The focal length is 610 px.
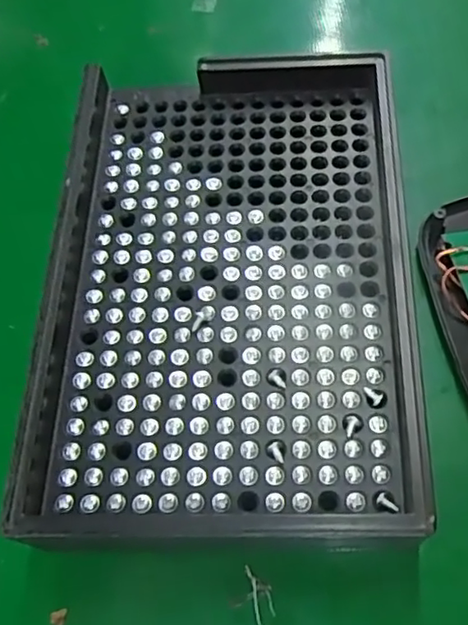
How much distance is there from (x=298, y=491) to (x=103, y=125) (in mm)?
125

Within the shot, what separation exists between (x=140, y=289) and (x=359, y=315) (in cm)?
5.7

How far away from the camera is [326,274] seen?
0.159 m

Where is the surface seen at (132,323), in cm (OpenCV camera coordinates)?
(-2.6, 0.3, 16.0)

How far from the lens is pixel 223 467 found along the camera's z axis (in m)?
0.139

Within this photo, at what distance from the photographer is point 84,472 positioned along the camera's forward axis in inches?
5.59

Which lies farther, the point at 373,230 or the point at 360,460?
the point at 373,230

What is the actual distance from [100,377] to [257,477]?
4.7cm

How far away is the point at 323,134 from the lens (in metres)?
0.181

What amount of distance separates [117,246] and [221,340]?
4.2 centimetres

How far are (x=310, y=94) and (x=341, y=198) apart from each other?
0.040 meters

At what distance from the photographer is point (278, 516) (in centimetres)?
13.2

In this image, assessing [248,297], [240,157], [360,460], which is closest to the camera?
[360,460]

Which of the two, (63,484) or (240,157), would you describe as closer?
(63,484)

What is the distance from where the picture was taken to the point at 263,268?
0.163m

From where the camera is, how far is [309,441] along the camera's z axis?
0.457ft

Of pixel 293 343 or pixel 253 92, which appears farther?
pixel 253 92

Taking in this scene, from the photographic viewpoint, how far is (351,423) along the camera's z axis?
139 millimetres

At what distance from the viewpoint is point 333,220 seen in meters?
0.167

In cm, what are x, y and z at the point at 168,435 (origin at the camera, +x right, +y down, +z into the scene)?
(-1.5, 2.9, 14.4)

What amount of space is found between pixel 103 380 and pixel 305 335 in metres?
0.051

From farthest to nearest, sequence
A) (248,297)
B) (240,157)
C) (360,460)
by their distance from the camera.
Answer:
1. (240,157)
2. (248,297)
3. (360,460)

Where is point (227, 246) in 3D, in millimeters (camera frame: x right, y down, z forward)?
(-2, -18, 167)
